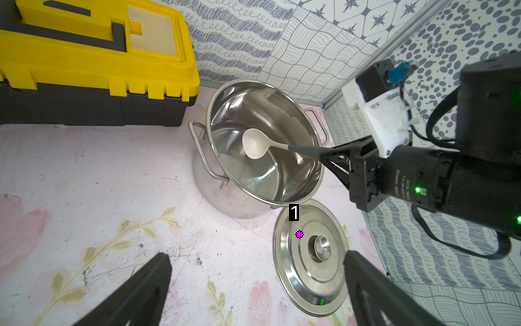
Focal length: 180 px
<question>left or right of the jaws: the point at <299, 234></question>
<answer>Right!</answer>
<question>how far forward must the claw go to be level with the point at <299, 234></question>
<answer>Still 28.4 cm.</answer>
